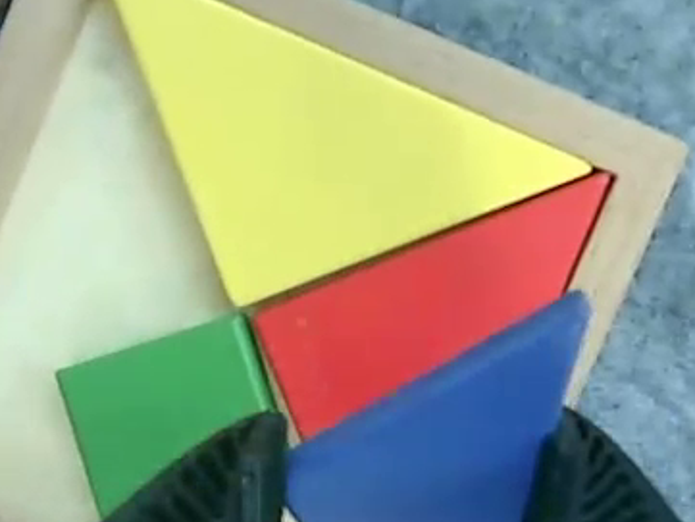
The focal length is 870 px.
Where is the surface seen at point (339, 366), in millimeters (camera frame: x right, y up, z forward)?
(-1, -19, 153)

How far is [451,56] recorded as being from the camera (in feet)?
0.502

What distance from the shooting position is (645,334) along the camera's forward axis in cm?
15.8

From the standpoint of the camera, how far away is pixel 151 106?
0.539ft

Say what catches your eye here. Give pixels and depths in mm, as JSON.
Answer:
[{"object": "dark-blue triangle", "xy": [451, 486], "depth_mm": 113}]

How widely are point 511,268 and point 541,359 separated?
45 millimetres

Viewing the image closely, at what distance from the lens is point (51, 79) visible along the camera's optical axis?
0.535ft

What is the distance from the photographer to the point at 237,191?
155 mm

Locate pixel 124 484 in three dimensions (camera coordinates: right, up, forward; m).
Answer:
(-0.039, -0.040, 0.156)

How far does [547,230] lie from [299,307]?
0.149ft

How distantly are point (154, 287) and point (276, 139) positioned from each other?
37mm

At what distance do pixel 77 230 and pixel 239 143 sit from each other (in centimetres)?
3.6

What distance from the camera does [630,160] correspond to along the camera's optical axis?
0.150 meters

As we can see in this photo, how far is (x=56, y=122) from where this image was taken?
0.166 metres

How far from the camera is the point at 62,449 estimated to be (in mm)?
165
